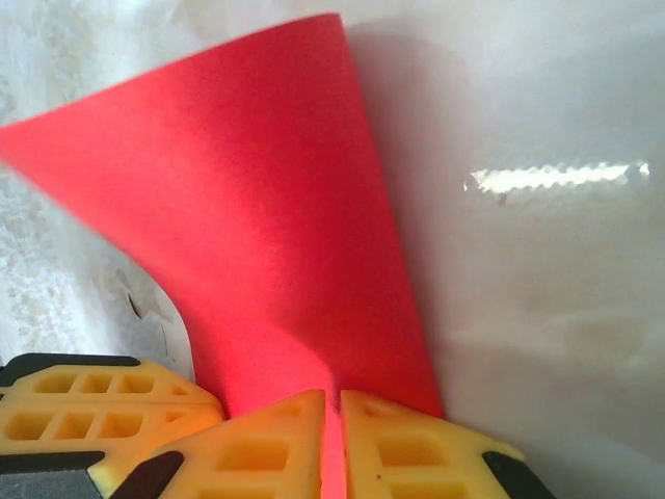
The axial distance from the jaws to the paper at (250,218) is 10 millimeters.
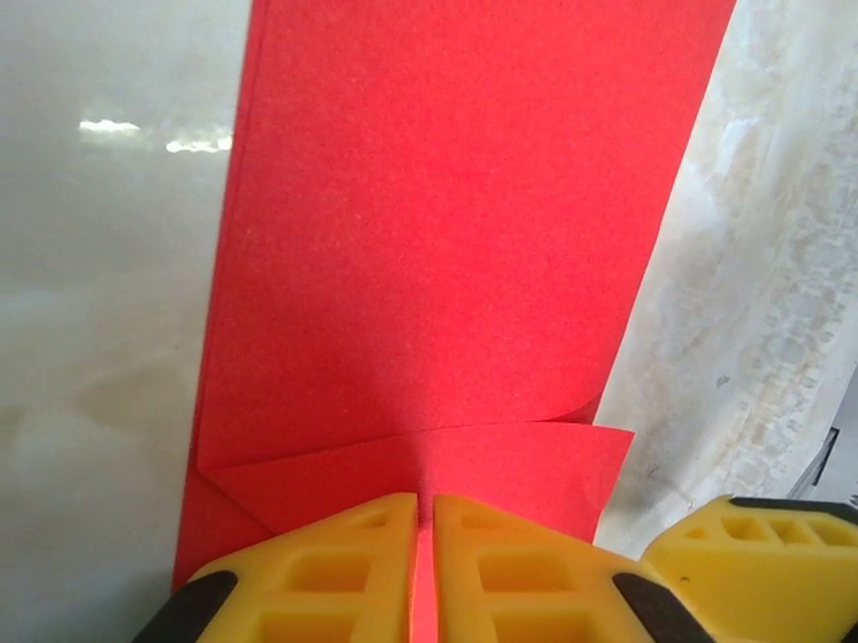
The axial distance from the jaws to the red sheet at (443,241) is 5 millimeters.
